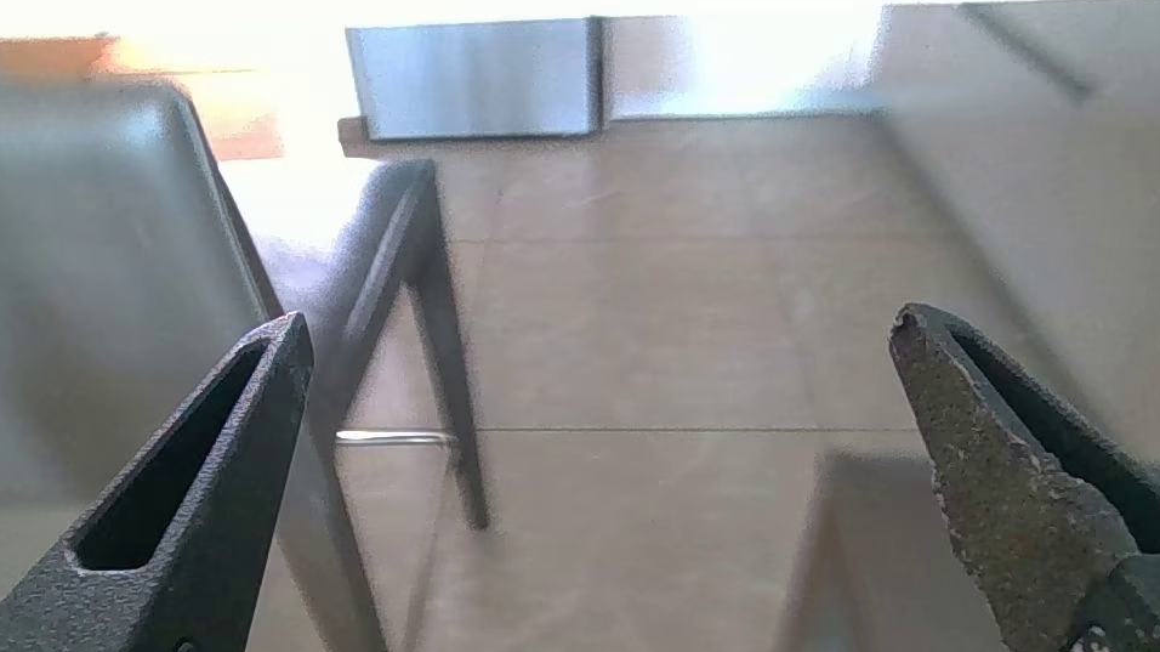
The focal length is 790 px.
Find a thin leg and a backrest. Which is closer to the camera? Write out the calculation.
Thin leg: pixel (318, 540), depth ≈ 49.7 cm
Backrest: pixel (11, 273), depth ≈ 36.2 cm
Depths: 36.2 < 49.7
Closer: backrest
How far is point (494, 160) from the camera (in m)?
2.006
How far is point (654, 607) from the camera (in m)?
0.986
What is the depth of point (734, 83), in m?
2.041
